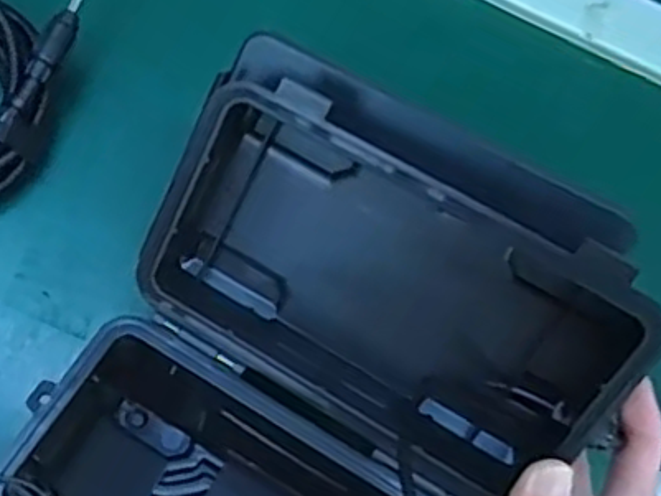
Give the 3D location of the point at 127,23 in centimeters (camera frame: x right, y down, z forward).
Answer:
(-12.4, -13.5, 54.8)

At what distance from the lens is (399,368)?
380 millimetres

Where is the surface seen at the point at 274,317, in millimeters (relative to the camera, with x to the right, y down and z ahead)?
(-25, 29, 389)

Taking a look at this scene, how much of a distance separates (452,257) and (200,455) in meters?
0.151

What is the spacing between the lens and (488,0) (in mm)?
538

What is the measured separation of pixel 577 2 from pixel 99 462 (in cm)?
35.8

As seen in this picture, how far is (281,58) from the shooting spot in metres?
0.371

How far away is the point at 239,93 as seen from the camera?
33.6 centimetres

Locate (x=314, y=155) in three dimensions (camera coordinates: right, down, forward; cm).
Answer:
(-0.9, -3.5, 36.5)

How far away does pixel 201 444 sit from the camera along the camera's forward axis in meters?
0.422

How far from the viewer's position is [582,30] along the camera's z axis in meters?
0.539

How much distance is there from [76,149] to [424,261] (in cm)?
19.9

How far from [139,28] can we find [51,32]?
112 millimetres

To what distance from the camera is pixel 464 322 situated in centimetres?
37.1

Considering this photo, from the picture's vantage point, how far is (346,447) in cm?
36.7

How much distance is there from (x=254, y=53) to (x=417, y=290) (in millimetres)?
114

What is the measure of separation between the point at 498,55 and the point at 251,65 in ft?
0.715

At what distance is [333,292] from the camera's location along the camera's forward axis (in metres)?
0.385
